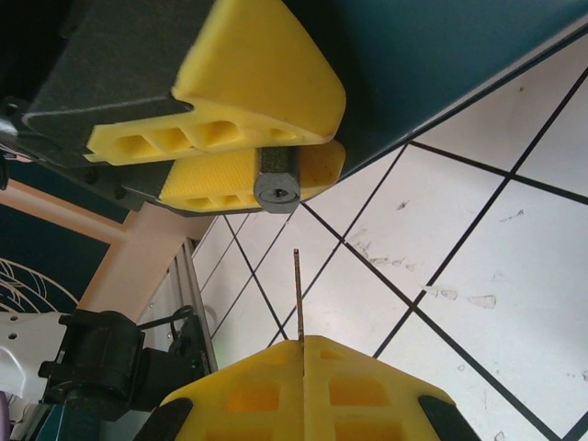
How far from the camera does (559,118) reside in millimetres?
208

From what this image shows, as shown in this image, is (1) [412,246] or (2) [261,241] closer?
(1) [412,246]

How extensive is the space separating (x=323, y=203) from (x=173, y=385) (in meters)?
0.243

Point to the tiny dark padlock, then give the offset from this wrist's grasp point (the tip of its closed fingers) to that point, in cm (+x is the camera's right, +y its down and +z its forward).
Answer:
(277,186), offset (-0.6, -4.4, 0.3)

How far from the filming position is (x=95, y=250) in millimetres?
628

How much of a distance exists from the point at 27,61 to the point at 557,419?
0.227 m

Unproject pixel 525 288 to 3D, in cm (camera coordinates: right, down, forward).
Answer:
(11.9, 3.3, 18.5)

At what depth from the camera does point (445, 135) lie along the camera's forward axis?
0.272 m

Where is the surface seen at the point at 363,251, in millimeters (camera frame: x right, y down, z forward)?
(56, 22, 291)

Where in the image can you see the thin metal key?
(299, 294)

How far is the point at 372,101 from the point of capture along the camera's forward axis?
93 millimetres

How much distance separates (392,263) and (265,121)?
0.205 m

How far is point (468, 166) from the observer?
0.244m

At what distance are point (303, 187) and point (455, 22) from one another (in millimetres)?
62

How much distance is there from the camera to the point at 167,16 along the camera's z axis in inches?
2.96

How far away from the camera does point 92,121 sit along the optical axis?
7.8cm

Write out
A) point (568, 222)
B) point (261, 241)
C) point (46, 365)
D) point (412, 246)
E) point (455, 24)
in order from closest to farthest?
point (455, 24), point (568, 222), point (412, 246), point (46, 365), point (261, 241)

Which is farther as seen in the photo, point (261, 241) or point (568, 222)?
point (261, 241)

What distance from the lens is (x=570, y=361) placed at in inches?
6.25
